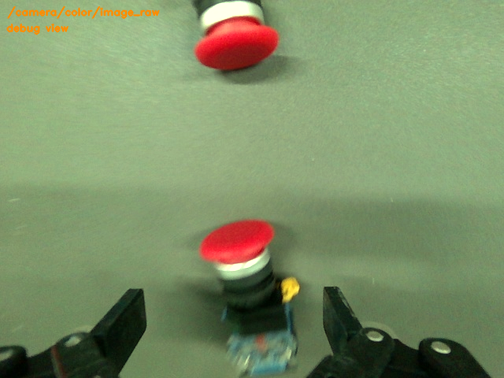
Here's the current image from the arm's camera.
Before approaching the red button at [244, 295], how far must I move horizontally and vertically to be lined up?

Right 0.5 centimetres and up 1.1 centimetres.

